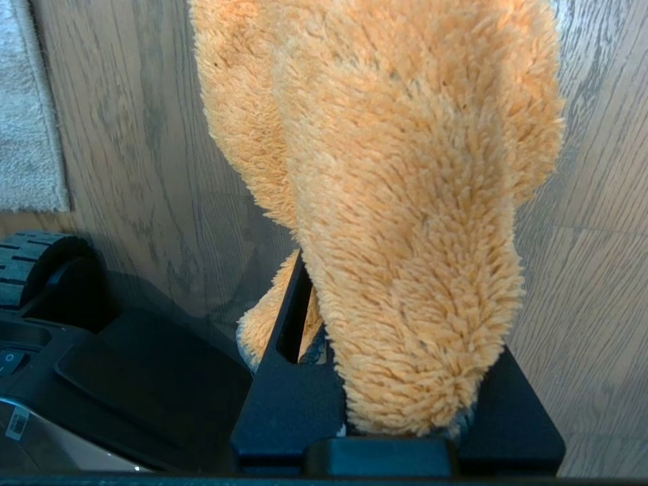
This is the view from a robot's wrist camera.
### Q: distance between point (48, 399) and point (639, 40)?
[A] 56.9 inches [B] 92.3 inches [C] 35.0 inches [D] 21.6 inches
D

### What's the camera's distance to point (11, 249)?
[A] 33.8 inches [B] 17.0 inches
B

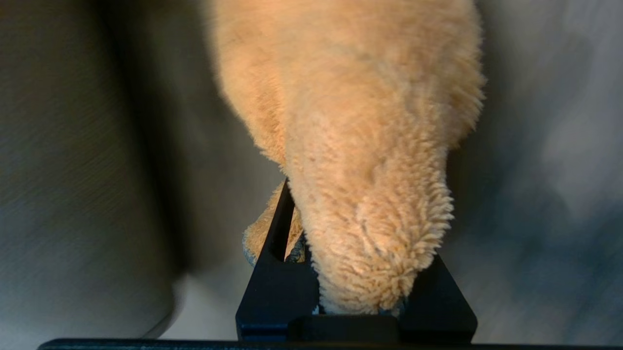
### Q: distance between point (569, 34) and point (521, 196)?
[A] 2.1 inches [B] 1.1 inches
A

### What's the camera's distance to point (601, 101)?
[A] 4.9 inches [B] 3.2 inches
B

